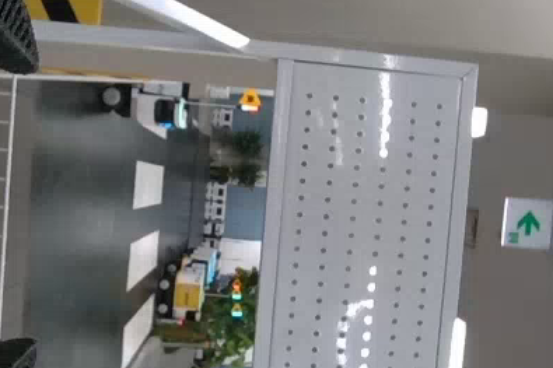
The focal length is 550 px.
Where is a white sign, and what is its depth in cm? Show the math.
Pixel: (529, 217)
Endpoints: (527, 247), (530, 199)
Size in the image = sqrt((530 - 527)**2 + (247 - 199)**2) = 48 px
True size ~ 22.3 cm
Depth = focal length * true size / size in the image = 550 * 22.3 / 48 = 255.5 cm
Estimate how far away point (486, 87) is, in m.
1.92
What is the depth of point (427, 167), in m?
0.53
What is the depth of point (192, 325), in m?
8.61
